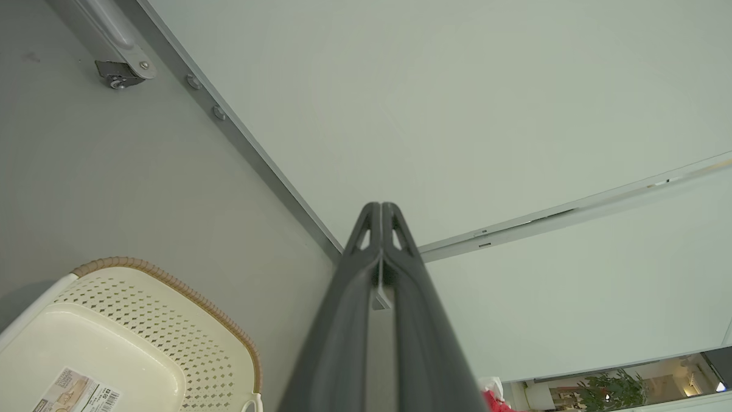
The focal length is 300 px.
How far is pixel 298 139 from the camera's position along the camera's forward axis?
68.6cm

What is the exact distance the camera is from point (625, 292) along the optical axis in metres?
0.90

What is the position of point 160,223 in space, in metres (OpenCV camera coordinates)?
(-0.352, 0.029, 0.512)

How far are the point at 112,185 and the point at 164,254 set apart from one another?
0.440ft

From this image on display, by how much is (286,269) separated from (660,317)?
123.6cm

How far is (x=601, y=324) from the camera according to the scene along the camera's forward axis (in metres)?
1.01

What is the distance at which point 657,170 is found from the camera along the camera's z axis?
64.6cm

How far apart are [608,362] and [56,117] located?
177.8 centimetres

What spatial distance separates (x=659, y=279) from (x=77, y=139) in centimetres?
141.2

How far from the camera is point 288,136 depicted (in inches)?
26.92

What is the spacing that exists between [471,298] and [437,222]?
14.08 inches

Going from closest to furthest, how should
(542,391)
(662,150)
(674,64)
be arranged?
(674,64) < (662,150) < (542,391)

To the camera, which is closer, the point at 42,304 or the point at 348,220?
the point at 42,304

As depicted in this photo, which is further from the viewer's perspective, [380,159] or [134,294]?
[380,159]

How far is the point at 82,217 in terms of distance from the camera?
41.4 cm

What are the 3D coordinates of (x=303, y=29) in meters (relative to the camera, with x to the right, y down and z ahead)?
(-0.114, -0.327, 0.539)

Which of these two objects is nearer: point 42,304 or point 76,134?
point 42,304

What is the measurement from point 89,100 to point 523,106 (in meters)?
0.78

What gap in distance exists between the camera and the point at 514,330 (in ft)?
3.56

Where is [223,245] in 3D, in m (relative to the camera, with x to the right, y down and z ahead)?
(-0.289, 0.081, 0.613)

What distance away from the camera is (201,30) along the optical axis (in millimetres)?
554

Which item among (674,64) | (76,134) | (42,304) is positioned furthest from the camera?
(674,64)

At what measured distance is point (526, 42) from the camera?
1.704ft
